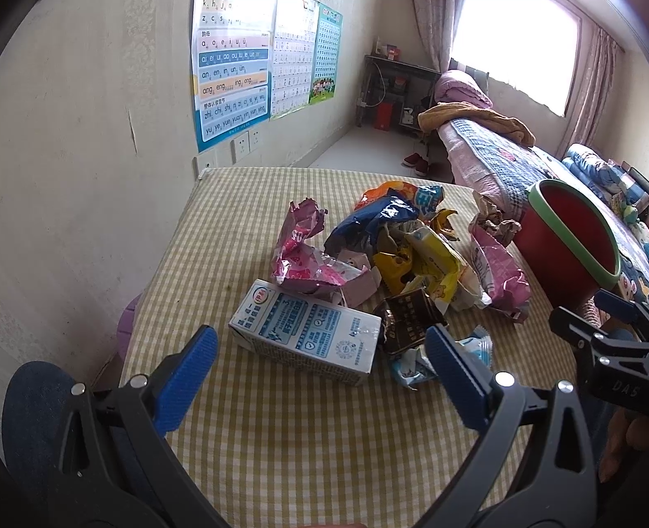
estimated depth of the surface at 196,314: 22.2 centimetres
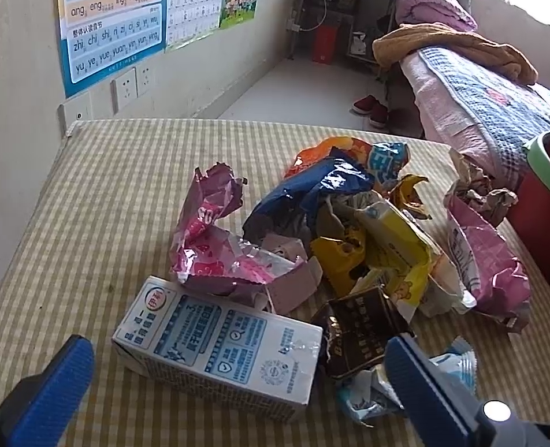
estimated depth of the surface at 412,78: 108.9 centimetres
